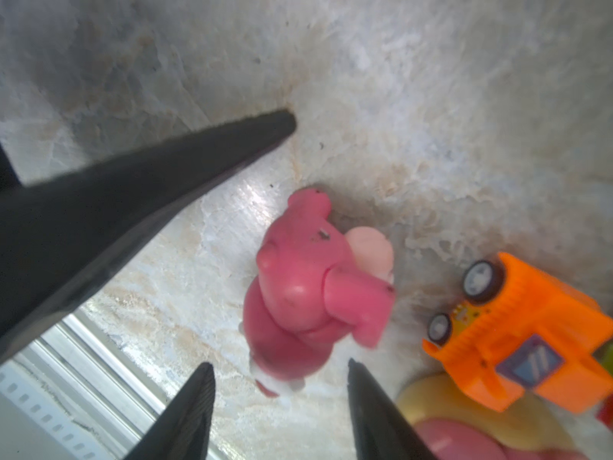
Q: Please tell me the depth of point 555,316 as seen from the camera.
A: 7.5 cm
Q: How far is it from point 530,17 over to the table at 450,100?
A: 2.2 cm
Q: What distance is point 530,17 from the camera at?
A: 7.1 cm
Q: Using depth, how far is point 106,36 from point 555,316?
A: 15.8 cm
